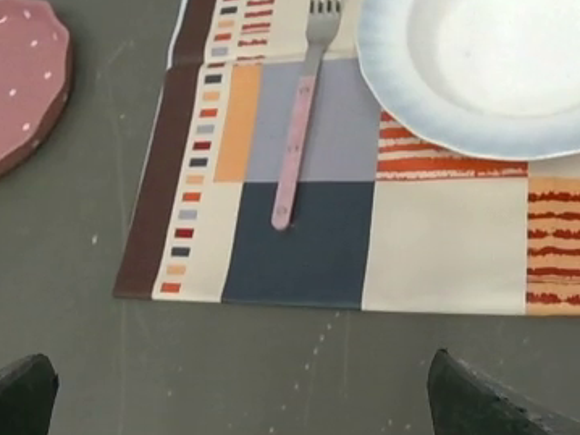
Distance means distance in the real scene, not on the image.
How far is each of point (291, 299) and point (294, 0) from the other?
0.799 ft

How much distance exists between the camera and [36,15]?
0.566 meters

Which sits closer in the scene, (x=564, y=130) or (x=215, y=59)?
(x=564, y=130)

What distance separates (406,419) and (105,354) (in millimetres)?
203

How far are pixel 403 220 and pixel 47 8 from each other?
0.369 meters

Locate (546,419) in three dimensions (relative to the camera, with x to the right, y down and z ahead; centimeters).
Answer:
(4.2, 3.3, 10.3)

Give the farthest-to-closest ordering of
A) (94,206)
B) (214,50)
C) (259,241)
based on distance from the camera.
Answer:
(214,50), (94,206), (259,241)

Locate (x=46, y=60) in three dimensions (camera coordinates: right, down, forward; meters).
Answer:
(-0.210, -0.134, 0.548)

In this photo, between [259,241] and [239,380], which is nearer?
[239,380]

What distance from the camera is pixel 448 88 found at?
413 mm

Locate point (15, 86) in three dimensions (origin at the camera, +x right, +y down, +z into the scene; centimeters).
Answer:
(-23.7, -11.2, 54.5)

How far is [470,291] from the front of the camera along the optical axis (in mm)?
370

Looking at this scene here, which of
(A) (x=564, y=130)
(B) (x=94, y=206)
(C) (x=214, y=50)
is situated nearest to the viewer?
(A) (x=564, y=130)

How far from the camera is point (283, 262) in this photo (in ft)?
1.349

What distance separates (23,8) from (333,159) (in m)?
0.337

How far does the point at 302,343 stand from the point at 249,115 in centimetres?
17.7

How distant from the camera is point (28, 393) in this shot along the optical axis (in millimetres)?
126

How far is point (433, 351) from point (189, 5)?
34.8cm

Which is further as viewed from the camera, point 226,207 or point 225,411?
point 226,207

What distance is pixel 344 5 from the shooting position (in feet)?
1.608

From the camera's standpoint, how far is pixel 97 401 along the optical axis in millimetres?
404

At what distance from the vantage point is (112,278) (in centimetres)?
44.3

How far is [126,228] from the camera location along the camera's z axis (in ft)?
1.506
